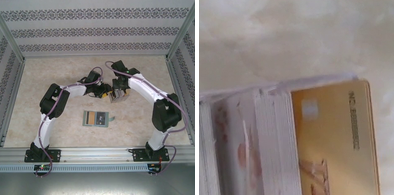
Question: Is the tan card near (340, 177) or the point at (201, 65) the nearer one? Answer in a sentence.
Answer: The tan card near (340, 177) is the nearer one.

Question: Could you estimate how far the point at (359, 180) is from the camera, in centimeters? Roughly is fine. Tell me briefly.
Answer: Maybe 14 centimetres.

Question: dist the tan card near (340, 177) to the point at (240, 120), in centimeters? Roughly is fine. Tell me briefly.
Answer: Somewhere around 5 centimetres.

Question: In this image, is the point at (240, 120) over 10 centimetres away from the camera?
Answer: yes

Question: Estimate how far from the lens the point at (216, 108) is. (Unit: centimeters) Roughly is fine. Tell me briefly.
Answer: Estimated at 16 centimetres.

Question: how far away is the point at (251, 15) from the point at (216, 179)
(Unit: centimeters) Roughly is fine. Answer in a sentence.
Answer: I get 11 centimetres.

